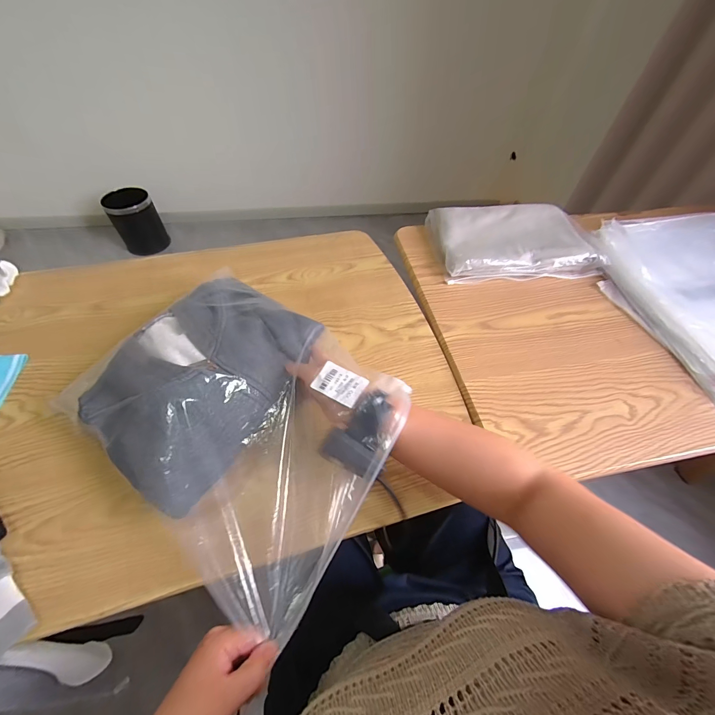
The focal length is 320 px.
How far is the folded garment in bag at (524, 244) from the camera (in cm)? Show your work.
Opposite edges: (436, 248), (594, 241)
Actual span: about 33.6 cm
Apparent span = sqrt((594 - 436)^2 + (248 - 241)^2) = 158 px
Distance from the camera = focal length * actual span / apparent span = 320 * 33.6 / 158 = 68.1 cm
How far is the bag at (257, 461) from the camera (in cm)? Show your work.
Opposite edges: (66, 391), (322, 577)
Actual span: about 40.9 cm
Apparent span = sqrt((322 - 66)^2 + (577 - 391)^2) = 316 px
Distance from the camera = focal length * actual span / apparent span = 320 * 40.9 / 316 = 41.4 cm
